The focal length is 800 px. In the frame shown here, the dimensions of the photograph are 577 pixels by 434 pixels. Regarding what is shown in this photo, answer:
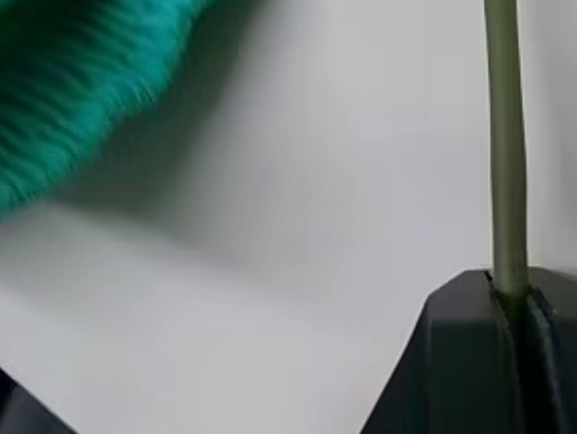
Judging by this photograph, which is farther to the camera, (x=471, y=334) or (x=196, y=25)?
(x=196, y=25)

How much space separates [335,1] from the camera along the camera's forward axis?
0.372ft

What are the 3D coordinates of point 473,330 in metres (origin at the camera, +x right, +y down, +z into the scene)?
(0.017, 0.010, 0.073)

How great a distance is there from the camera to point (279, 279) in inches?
4.77

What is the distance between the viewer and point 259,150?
122 mm

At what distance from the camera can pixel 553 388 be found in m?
0.07

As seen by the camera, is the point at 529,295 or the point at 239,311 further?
the point at 239,311

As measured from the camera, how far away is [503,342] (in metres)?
0.07

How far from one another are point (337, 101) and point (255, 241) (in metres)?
0.03

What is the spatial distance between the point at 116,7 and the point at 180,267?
0.04 metres

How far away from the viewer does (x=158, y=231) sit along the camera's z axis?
13.2cm

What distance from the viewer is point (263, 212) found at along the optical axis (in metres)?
0.12

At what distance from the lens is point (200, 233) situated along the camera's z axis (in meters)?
0.13

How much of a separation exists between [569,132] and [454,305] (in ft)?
0.11

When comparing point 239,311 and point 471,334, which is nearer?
point 471,334

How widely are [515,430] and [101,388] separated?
9.2 centimetres

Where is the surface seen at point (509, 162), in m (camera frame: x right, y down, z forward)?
(0.026, -0.006, 0.092)

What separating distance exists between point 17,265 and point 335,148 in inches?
2.60

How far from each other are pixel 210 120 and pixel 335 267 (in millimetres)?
30

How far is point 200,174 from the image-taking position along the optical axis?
12.8cm

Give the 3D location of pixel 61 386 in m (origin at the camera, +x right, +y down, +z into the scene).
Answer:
(-0.038, 0.029, 0.144)
